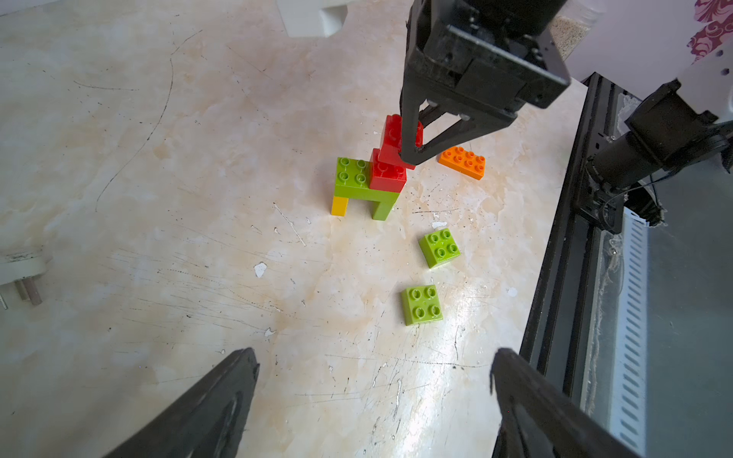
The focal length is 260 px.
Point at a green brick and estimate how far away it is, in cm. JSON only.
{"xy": [421, 302], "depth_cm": 24.6}
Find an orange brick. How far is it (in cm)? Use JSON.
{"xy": [456, 158], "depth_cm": 34.8}
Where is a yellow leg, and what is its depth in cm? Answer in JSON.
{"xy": [339, 201], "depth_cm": 26.7}
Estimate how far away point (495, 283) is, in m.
0.294
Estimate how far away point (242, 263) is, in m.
0.246
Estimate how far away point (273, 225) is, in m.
0.269
